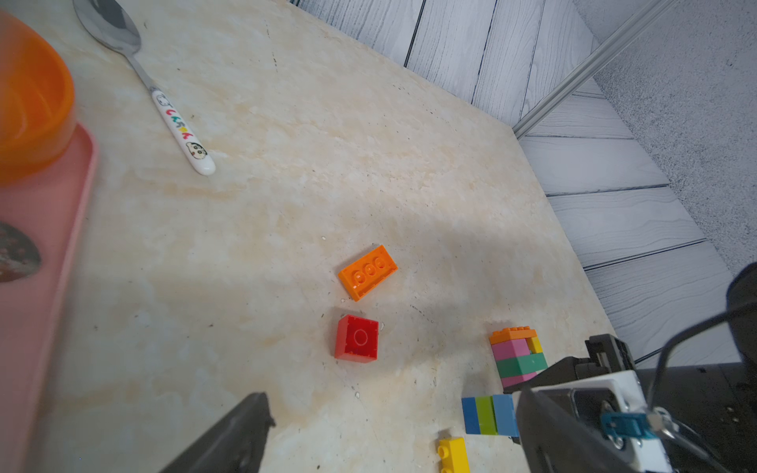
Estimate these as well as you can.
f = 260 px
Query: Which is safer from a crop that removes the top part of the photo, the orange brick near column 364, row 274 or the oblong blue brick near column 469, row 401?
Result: the oblong blue brick
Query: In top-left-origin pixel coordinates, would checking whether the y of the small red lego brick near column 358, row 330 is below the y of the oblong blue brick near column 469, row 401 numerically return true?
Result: yes
